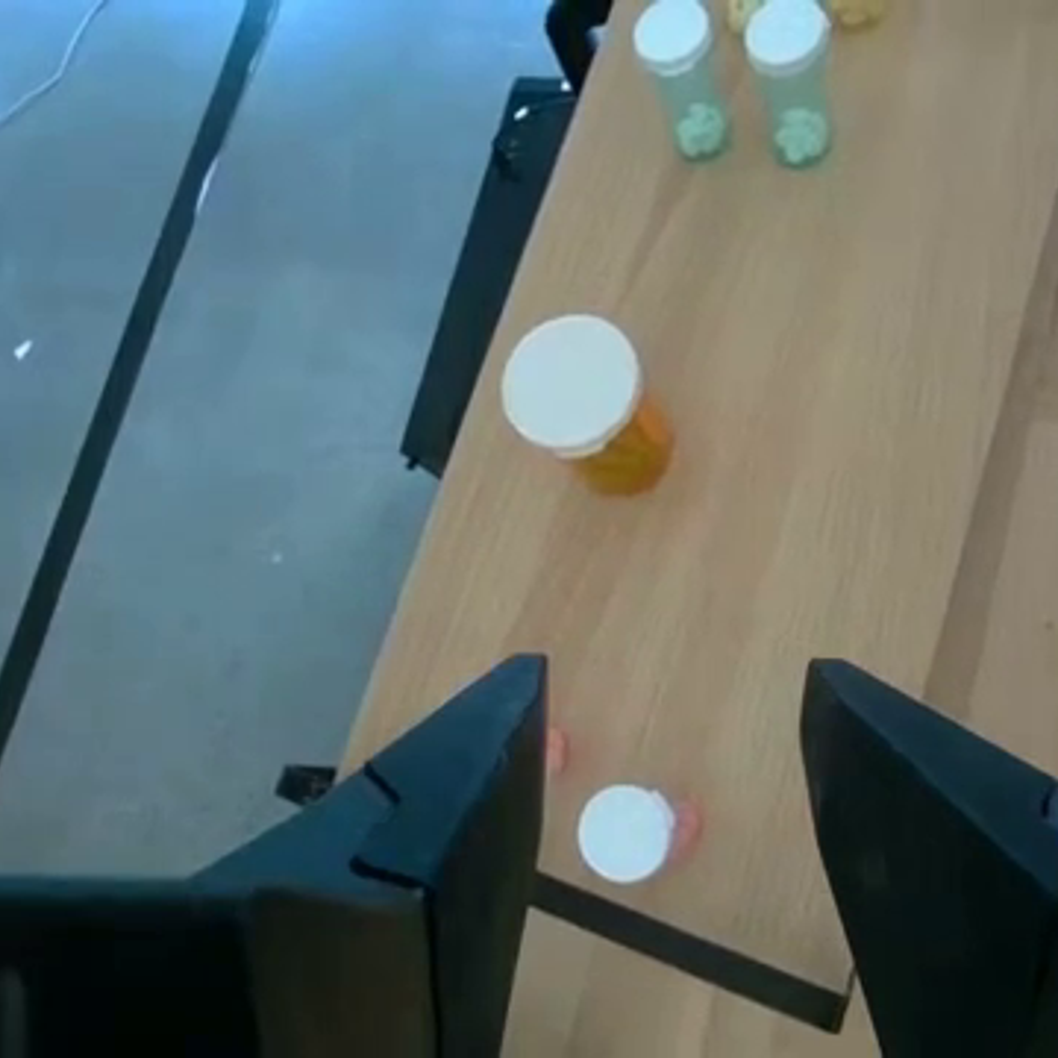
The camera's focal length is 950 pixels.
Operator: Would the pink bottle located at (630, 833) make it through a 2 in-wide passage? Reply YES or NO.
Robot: YES
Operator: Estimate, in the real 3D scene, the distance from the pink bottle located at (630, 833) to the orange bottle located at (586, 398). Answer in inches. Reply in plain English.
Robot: Around 5.1 in.
